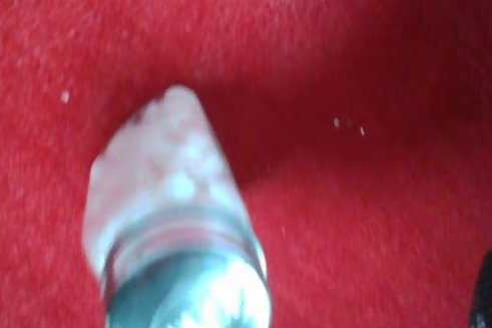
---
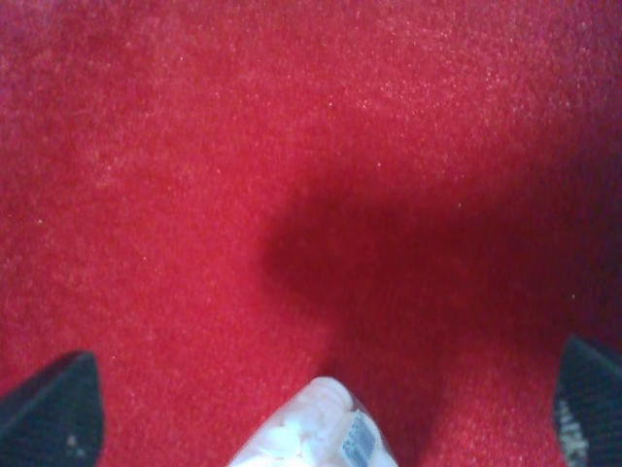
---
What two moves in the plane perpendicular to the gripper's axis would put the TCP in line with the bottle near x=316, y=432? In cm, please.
Just 0.3 cm to the left and 0.7 cm down.
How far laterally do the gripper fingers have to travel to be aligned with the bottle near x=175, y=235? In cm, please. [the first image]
Roughly 0.9 cm to the left.
